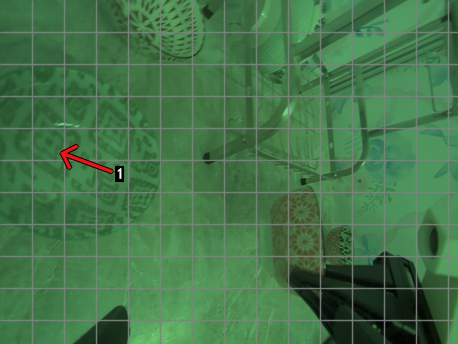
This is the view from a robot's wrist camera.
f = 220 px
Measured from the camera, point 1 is 0.19 metres away.
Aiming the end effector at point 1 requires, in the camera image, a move up.
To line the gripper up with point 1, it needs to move 0.15 metres left.
